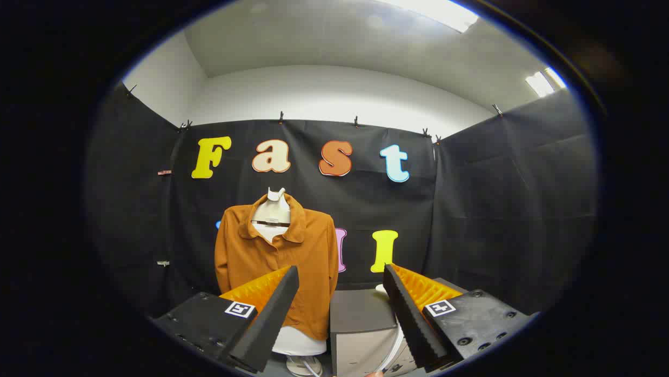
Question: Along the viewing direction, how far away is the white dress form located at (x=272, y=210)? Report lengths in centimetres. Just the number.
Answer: 57.2

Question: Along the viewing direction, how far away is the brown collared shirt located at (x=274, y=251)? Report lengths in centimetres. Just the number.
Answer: 51.4

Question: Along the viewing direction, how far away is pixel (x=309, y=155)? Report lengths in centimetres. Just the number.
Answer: 103.3

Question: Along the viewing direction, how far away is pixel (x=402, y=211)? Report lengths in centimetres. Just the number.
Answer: 105.4

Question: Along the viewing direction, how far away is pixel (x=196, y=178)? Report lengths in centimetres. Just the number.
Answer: 88.4

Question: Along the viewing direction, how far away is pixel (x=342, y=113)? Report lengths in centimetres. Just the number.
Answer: 122.2

